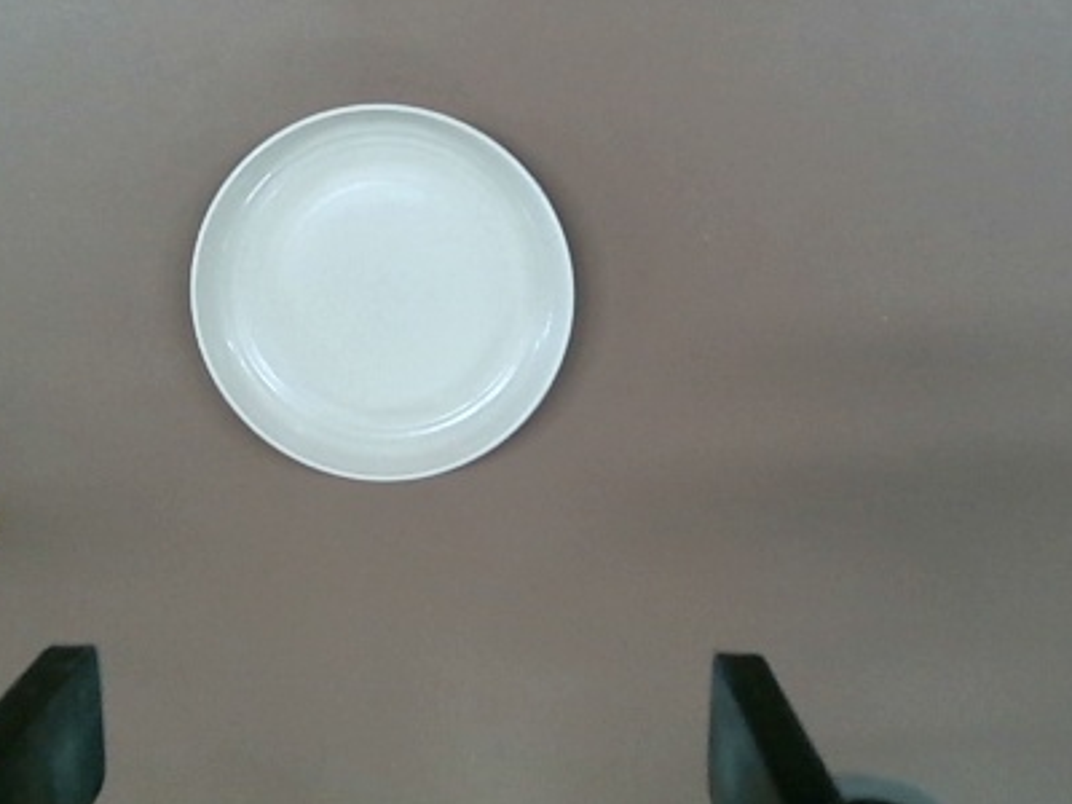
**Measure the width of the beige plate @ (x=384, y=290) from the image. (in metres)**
About 0.200 meters, judging by the image.

